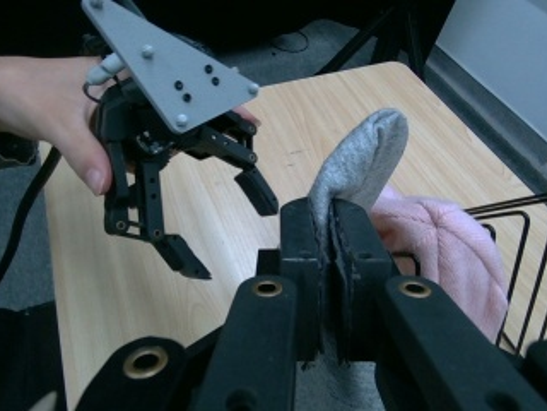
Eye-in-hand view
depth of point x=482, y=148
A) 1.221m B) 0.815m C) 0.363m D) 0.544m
D
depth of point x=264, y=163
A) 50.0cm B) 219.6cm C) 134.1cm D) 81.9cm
A
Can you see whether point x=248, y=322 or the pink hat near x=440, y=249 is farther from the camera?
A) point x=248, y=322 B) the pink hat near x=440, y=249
B
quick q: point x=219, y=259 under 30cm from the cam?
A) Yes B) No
B
